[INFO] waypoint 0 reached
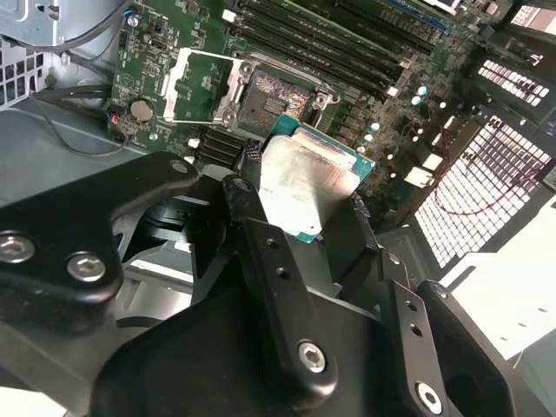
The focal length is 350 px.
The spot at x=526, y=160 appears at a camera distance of 23.4 centimetres.
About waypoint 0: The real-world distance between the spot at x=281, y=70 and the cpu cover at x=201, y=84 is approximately 7.2 centimetres.
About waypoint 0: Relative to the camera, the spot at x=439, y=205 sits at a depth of 30.6 centimetres.
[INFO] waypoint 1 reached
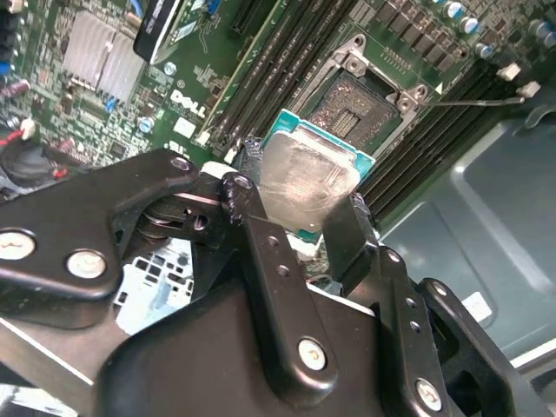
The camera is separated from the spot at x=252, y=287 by 7.5 centimetres.
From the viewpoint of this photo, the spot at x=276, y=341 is 6.2 centimetres away.
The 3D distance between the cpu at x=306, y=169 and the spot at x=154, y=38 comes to 9.2 centimetres.
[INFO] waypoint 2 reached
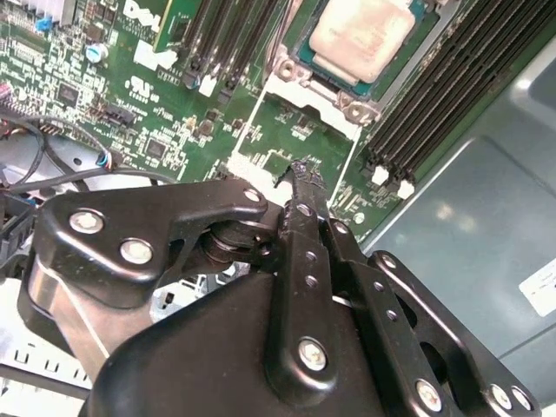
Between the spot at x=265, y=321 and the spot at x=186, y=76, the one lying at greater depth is the spot at x=186, y=76.
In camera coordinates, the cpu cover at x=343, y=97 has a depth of 19.9 centimetres.
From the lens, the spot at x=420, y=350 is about 7.8 centimetres away.
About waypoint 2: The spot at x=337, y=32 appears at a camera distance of 17.5 centimetres.
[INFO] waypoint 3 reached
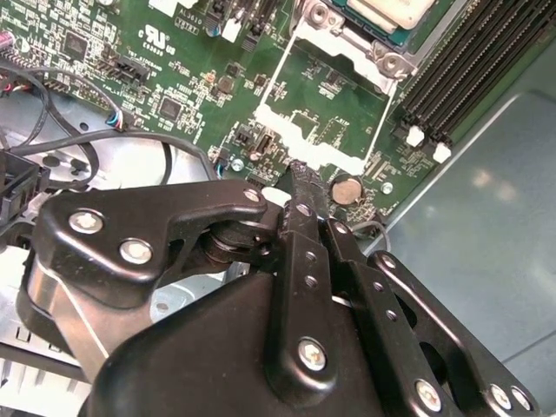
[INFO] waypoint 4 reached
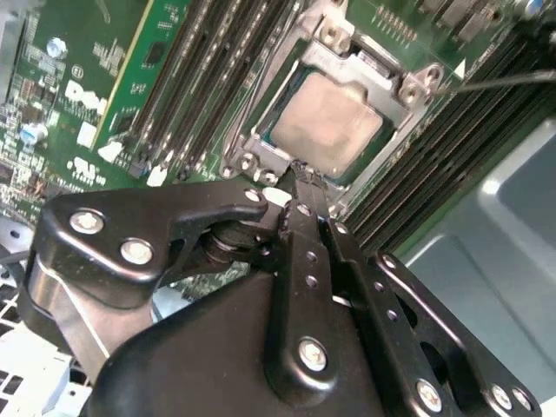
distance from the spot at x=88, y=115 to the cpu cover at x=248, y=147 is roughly 8.0 centimetres
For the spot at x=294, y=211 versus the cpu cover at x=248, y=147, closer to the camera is the spot at x=294, y=211.
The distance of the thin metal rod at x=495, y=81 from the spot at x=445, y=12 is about 3.7 centimetres.
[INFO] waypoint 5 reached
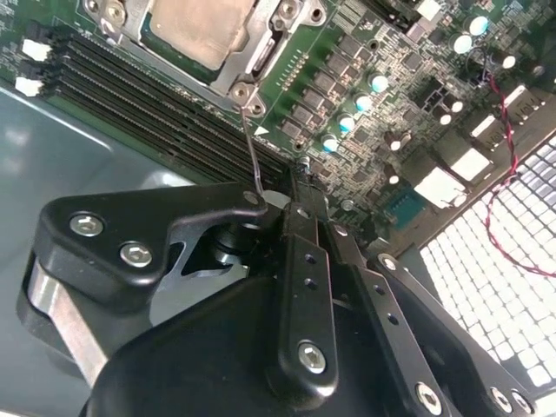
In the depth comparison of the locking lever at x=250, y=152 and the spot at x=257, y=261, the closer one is the spot at x=257, y=261.
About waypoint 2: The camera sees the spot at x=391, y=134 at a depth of 21.2 centimetres.
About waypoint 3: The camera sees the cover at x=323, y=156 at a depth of 16.9 centimetres.
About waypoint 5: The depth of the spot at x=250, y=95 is 18.3 centimetres.
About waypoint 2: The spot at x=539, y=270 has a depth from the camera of 13.7 centimetres.
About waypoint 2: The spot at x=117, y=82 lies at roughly 20.0 centimetres from the camera.
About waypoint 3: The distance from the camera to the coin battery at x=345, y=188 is 22.7 centimetres.
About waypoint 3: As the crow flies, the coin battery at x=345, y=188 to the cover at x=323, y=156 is 6.3 centimetres.
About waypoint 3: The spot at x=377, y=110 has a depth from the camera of 20.3 centimetres.
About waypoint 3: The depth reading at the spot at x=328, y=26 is 17.3 centimetres.
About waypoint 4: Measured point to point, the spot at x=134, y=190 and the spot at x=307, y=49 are 10.0 centimetres apart.
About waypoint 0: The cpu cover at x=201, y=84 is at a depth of 30.8 centimetres.
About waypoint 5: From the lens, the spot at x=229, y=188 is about 10.9 centimetres away.
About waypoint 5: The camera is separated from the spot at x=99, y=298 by 6.7 centimetres.
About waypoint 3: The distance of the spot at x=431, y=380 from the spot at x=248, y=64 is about 17.3 centimetres.
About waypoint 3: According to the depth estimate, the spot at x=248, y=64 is 19.1 centimetres from the camera.
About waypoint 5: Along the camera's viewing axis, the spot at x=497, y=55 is 16.8 centimetres out.
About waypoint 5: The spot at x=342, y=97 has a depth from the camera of 18.6 centimetres.
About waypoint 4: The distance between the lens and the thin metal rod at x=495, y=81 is 14.7 centimetres.
